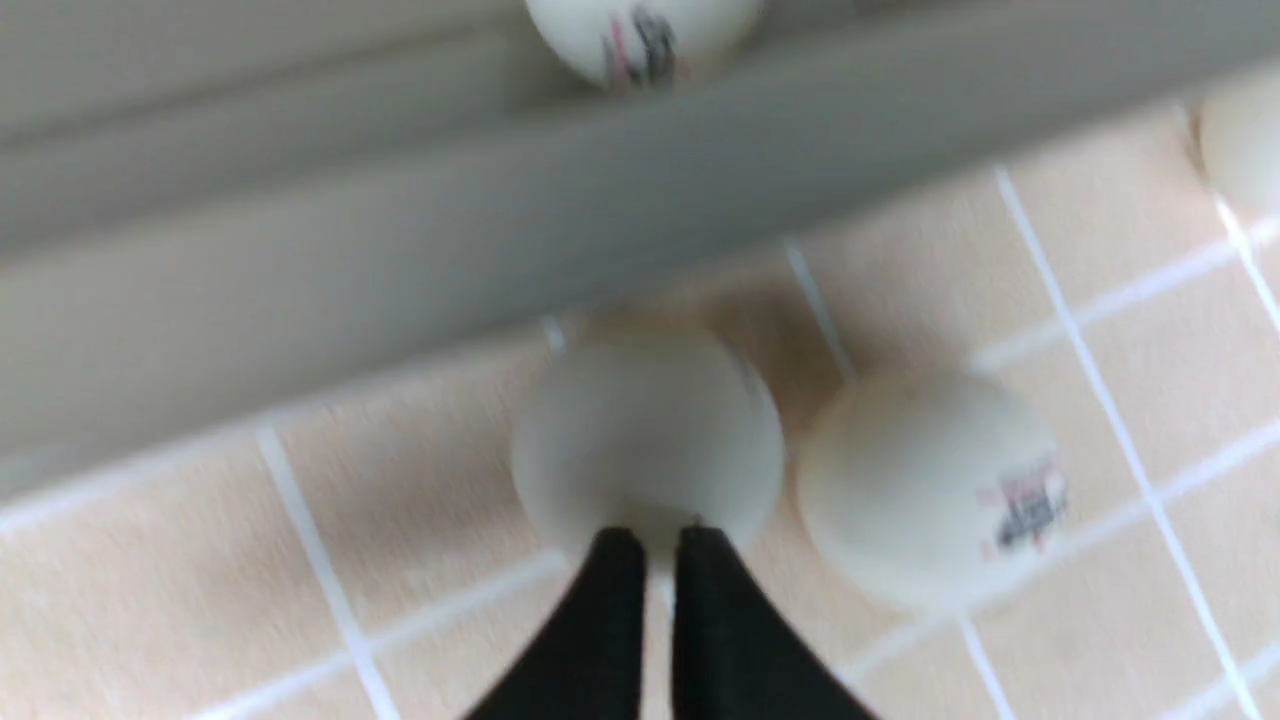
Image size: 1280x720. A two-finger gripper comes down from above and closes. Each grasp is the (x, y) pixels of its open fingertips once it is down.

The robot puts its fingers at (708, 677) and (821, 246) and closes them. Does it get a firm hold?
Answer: No

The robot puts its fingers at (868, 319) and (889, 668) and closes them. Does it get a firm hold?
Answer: Yes

